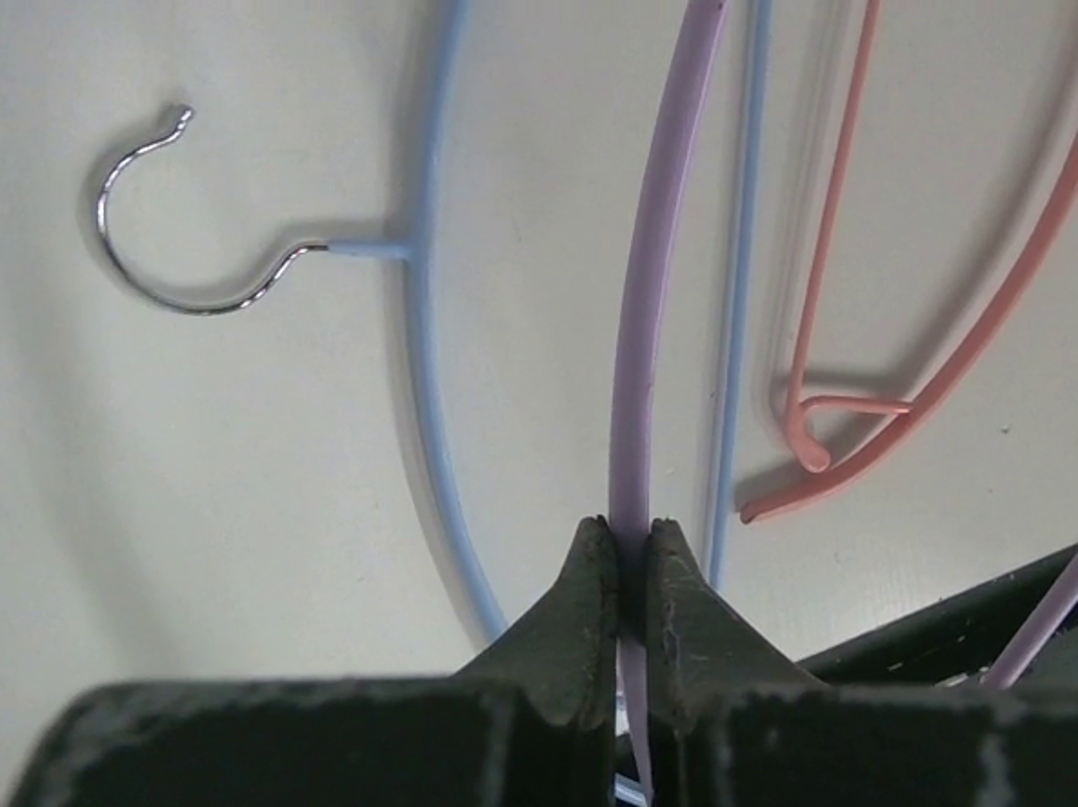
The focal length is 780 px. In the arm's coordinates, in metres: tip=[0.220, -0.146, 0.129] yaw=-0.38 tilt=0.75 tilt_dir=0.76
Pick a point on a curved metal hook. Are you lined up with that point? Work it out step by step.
Curved metal hook: at (173, 131)
Spot straight below the gripper: (509, 422)
Gap right in the image ≈ -0.089 m
Gap up in the image ≈ 0.087 m
Image right, in the arm's axes = (cos(yaw), sin(yaw)) = (cos(-0.38), sin(-0.38)) = (0.929, -0.371)
Image up, in the arm's axes = (-sin(yaw), cos(yaw)) = (0.371, 0.929)
Move = gap right * image right + gap up * image up = -0.089 * (0.929, -0.371) + 0.087 * (0.371, 0.929) = (-0.050, 0.114) m
Target = tip + move = (0.220, -0.146) + (-0.050, 0.114) = (0.170, -0.032) m
Length of the move = sqrt((-0.050)^2 + 0.114^2) = 0.124 m
Lined up (within 0.02 m)? 0.124 >= 0.02, so no
